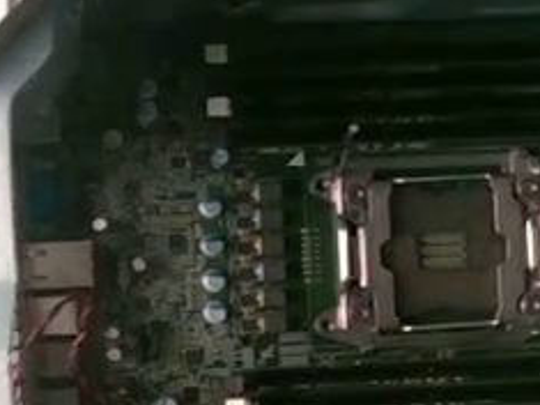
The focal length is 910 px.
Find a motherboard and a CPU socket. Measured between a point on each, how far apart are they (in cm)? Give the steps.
Motherboard: pixel (403, 339), depth ≈ 35.9 cm
CPU socket: pixel (444, 235), depth ≈ 35.9 cm
Difference across the image ≈ 4.4 cm
Depth difference = 35.9 - 35.9 = 0.0 cm
Total distance = √(difference across the image² + depth difference²) = √(4.4² + 0.0²) = 4.4 cm
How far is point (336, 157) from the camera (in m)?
0.36
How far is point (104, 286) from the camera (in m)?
0.36
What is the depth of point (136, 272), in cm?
35.7
